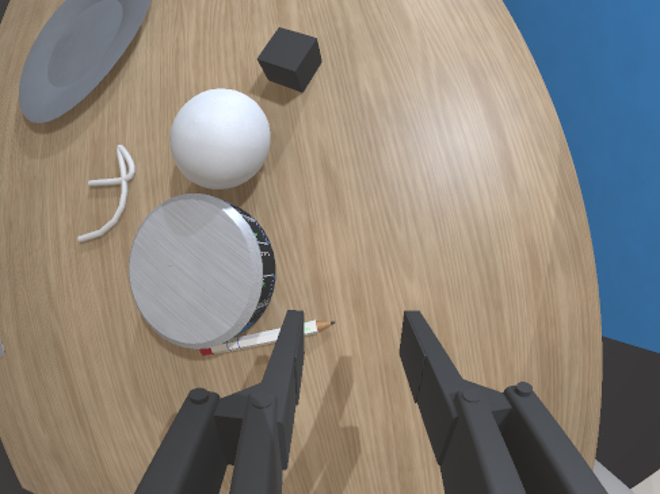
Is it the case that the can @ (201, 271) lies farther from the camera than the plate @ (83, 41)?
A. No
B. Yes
A.
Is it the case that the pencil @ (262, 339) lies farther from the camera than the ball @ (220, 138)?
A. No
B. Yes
B.
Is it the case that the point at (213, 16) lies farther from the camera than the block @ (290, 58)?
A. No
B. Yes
B.
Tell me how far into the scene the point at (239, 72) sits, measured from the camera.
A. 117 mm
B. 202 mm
B.
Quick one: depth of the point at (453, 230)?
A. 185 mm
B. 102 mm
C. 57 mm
A.
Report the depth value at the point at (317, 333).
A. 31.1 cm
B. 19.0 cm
B.
